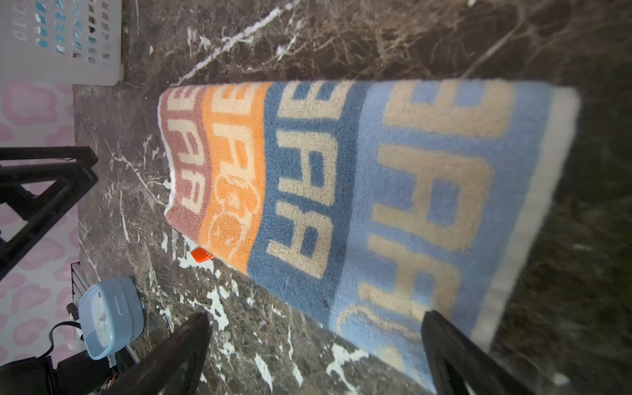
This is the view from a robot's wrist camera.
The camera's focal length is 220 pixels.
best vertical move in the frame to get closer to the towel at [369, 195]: up
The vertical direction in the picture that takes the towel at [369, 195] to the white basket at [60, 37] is up.
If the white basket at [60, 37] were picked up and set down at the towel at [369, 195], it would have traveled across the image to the right.
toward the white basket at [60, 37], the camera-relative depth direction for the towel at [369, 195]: farther
